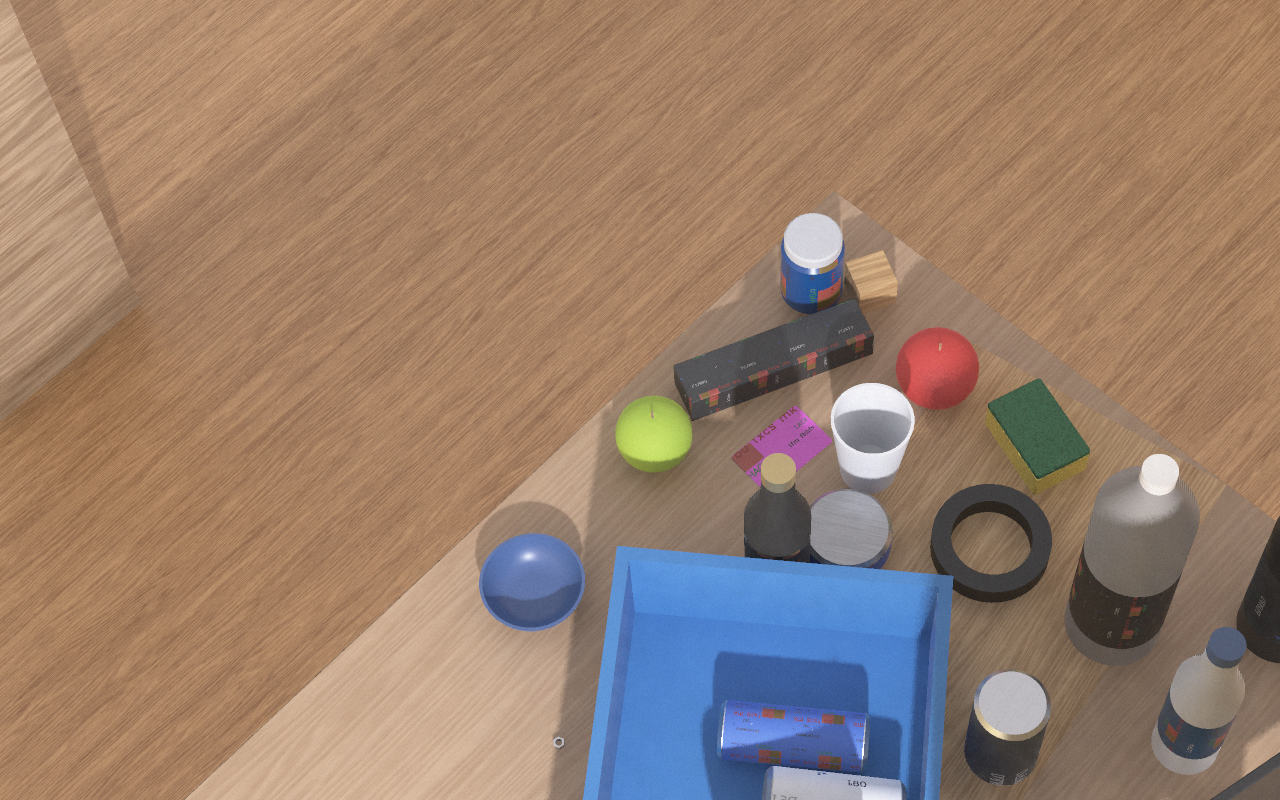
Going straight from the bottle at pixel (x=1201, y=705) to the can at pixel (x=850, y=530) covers 0.4m.
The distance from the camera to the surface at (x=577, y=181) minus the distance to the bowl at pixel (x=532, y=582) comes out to 1.1m.
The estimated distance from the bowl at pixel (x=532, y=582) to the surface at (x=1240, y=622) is 0.7m.
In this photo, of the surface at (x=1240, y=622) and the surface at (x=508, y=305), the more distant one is the surface at (x=508, y=305).
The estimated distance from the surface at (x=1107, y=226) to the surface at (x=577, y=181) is 0.7m.
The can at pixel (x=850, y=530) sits 2.3m from the camera.
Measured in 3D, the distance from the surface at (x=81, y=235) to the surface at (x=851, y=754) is 1.5m.
